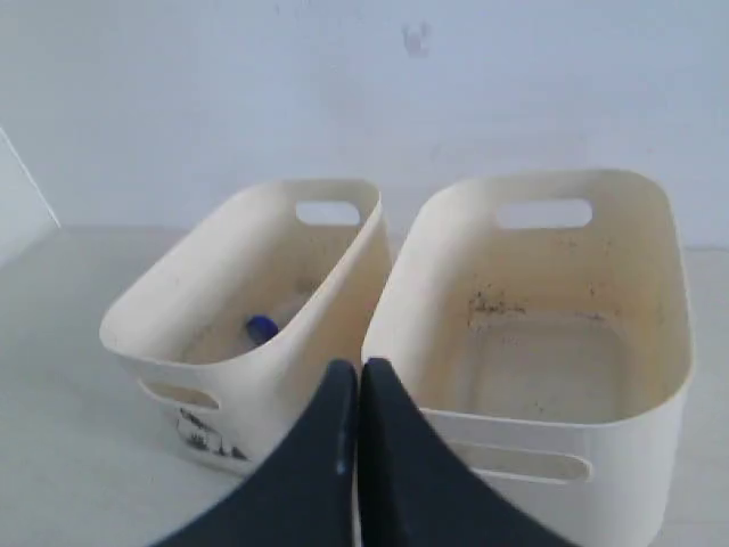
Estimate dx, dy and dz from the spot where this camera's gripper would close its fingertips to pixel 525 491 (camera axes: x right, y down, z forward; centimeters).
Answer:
(9.0, 10.1, 19.1)

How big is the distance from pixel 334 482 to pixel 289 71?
1.957 feet

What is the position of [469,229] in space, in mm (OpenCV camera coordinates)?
(95, -17, 502)

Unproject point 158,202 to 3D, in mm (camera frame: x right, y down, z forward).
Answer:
(-312, -71, 860)

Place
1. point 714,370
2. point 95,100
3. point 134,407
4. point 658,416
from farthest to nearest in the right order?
point 95,100, point 134,407, point 714,370, point 658,416

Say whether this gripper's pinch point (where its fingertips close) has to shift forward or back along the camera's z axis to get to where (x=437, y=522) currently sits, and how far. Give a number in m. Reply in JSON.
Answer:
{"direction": "back", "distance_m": 0.056}

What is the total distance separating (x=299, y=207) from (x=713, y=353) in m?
0.40

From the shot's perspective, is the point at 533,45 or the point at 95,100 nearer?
the point at 533,45

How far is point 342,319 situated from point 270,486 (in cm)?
35.8

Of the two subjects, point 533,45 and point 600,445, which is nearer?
point 600,445

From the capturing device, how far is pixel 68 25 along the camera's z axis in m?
0.71

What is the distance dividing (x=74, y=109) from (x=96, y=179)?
119mm

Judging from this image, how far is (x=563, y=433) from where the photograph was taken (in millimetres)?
270

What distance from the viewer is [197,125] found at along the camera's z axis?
2.388 feet

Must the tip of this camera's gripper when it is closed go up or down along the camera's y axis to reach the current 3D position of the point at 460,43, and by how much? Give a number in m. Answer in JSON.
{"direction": "up", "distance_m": 0.223}

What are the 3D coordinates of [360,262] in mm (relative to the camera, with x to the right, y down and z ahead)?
(-2, 11, 446)

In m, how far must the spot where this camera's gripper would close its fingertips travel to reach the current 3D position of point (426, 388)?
0.36

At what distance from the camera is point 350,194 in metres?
0.54

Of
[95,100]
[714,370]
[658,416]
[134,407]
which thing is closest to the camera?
[658,416]

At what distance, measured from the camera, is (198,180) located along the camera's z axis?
0.79m

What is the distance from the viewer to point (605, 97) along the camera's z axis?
0.51 meters

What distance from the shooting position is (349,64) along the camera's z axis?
58.5 cm

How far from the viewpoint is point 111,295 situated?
2.522ft

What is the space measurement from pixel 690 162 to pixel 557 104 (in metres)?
0.13

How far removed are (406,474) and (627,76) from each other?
49.9 cm

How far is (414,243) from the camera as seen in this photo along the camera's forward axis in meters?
0.44

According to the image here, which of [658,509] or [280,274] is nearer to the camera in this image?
[658,509]
